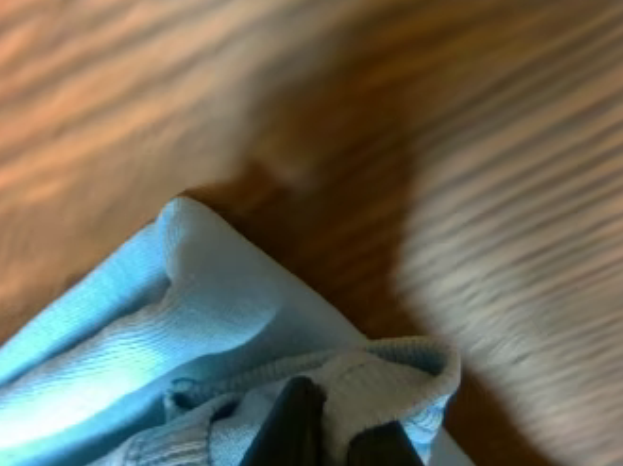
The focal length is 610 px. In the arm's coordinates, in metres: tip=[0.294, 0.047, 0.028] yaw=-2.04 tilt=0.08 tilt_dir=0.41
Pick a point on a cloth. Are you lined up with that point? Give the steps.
Cloth: pixel (85, 432)
Where the gripper would land: (340, 302)
Offset right in the image ~ -0.053 m
Offset up in the image ~ -0.028 m
Image right, in the arm's axes = (cos(yaw), sin(yaw)) = (cos(-2.04), sin(-2.04)) = (-0.452, -0.892)
Image up, in the arm's axes = (-sin(yaw), cos(yaw)) = (0.892, -0.452)
Move = offset right * image right + offset up * image up = -0.053 * (-0.452, -0.892) + (-0.028) * (0.892, -0.452) = (-0.001, 0.060) m
New position = tip + move = (0.294, 0.047) + (-0.001, 0.060) = (0.293, 0.107) m
Length of the move = sqrt((-0.001)**2 + 0.060**2) = 0.060 m
Lined up (within 0.02 m)? 0.060 >= 0.02, so no
